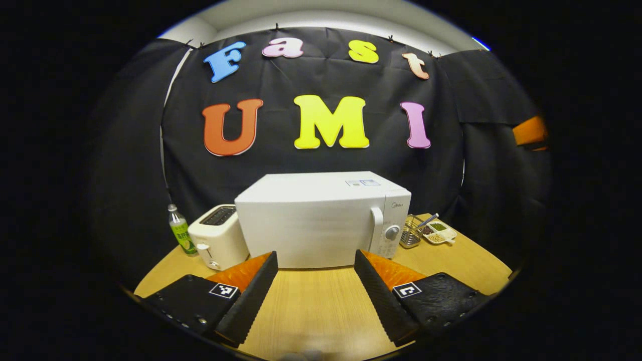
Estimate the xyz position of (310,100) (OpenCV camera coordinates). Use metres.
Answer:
(-0.041, -0.427, 0.643)

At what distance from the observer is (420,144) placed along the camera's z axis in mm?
717

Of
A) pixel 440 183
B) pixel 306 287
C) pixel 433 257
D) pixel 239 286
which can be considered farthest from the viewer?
pixel 440 183

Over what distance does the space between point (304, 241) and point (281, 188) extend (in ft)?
0.504

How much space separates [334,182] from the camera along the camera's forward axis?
0.436 metres

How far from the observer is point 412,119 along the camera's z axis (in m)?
0.683

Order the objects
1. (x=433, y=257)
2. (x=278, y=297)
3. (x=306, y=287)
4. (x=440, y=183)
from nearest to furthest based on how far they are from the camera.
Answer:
(x=278, y=297)
(x=306, y=287)
(x=433, y=257)
(x=440, y=183)

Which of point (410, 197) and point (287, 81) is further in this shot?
point (287, 81)

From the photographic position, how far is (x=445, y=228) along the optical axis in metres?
0.479

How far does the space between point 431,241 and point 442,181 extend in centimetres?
54.5

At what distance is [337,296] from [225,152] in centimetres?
71.5

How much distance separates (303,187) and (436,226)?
0.573 m

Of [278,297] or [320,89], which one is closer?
[278,297]

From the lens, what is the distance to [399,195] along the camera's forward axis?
325mm

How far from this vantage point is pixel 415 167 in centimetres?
74.4

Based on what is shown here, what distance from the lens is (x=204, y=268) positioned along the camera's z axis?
12.49 inches

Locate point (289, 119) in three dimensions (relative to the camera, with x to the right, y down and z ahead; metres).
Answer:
(-0.130, -0.317, 0.649)

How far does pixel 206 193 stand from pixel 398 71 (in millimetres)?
1237

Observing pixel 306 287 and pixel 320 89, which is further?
pixel 320 89

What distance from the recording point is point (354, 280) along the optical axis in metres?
0.333

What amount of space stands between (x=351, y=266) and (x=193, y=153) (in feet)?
2.653

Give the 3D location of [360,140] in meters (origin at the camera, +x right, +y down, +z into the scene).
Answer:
(0.197, -0.223, 0.713)

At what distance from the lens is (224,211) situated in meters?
0.413
